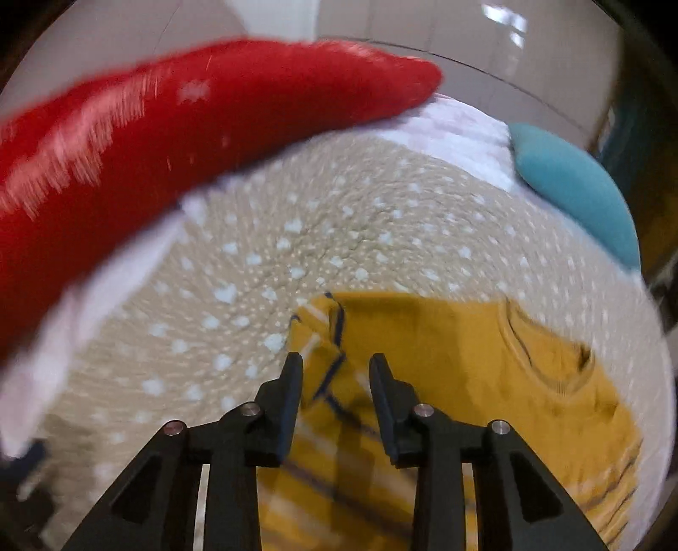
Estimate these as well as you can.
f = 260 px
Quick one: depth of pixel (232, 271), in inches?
7.9 in
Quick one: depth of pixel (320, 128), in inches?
13.9 in
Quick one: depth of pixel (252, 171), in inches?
10.9 in
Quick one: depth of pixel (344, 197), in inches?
10.5 in
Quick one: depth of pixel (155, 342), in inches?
6.3 in
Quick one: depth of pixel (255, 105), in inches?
9.5 in
